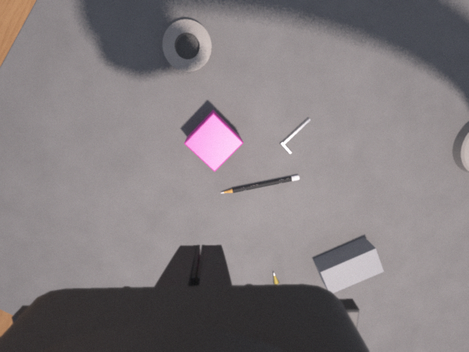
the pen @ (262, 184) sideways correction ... Right 7.0 centimetres
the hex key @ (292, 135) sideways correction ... Right 11.2 centimetres
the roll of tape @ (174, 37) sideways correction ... Left 5.1 centimetres
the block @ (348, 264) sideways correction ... Right 20.5 centimetres
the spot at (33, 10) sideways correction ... Left 22.7 centimetres
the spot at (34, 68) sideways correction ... Left 23.9 centimetres
